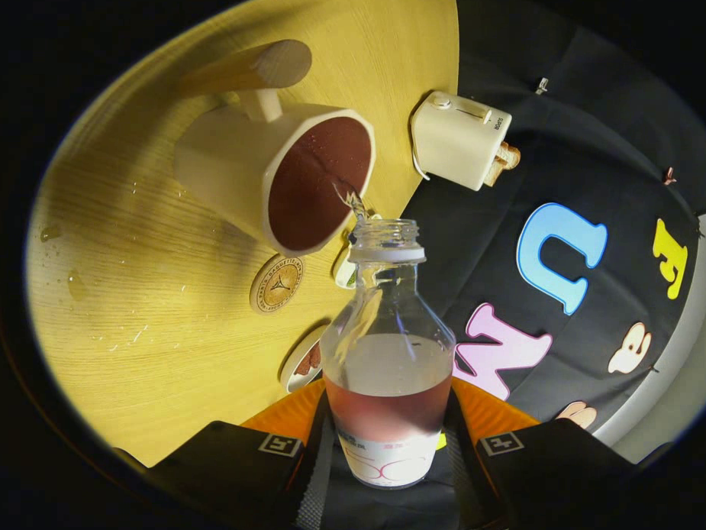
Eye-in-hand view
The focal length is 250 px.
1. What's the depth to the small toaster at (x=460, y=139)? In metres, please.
I'd estimate 0.33 metres.
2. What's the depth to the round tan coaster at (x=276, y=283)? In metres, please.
I'd estimate 0.26 metres.
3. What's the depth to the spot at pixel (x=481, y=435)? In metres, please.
I'd estimate 0.06 metres.
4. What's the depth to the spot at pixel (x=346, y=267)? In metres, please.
I'd estimate 0.40 metres.
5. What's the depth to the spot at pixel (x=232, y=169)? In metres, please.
I'd estimate 0.07 metres.
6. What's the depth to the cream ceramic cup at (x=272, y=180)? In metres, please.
I'd estimate 0.07 metres.
